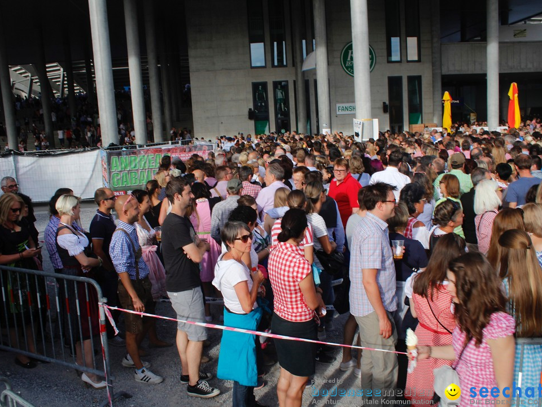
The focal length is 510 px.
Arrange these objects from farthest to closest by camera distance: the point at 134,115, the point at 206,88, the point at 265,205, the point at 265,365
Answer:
the point at 206,88 → the point at 134,115 → the point at 265,205 → the point at 265,365

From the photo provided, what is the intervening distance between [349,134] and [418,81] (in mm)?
5831

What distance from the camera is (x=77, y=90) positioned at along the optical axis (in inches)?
3076

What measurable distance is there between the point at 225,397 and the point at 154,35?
29283 millimetres

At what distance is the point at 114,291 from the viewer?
6320mm

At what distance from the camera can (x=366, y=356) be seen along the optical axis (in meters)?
4.41

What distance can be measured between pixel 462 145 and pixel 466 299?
29.9ft

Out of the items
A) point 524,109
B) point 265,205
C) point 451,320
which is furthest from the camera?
point 524,109

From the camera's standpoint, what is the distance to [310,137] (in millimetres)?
17328

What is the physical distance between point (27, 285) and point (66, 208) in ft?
2.91

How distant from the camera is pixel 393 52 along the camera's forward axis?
3241 centimetres

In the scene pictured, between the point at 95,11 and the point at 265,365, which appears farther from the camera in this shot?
the point at 95,11

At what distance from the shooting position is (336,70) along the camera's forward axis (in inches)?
1254

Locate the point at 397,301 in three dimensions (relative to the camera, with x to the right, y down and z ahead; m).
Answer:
(1.16, 0.90, 4.71)

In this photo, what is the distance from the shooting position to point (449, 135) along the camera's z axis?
15562 millimetres

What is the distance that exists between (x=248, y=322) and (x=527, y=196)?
14.3 ft

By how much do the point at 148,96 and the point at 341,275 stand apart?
51218 millimetres

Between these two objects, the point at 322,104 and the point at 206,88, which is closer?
the point at 322,104

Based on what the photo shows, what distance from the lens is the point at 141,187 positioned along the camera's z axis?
15375 mm

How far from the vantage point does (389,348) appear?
4.33m

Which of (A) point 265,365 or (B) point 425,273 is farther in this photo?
(A) point 265,365

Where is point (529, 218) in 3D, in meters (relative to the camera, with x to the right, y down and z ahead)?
(2.40, 0.14, 4.77)

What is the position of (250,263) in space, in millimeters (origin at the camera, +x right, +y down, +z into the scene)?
(-188, 559, 4816)
